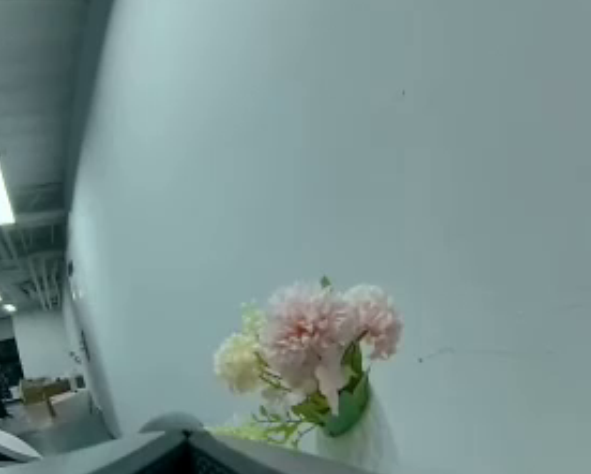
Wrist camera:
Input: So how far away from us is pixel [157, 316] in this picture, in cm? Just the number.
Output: 98.4
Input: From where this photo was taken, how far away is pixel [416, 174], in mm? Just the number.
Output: 346
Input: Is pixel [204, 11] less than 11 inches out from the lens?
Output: Nope.
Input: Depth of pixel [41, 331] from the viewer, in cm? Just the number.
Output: 281.2
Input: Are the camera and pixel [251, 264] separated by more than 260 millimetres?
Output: Yep.
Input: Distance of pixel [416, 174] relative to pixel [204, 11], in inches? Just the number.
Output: 21.5
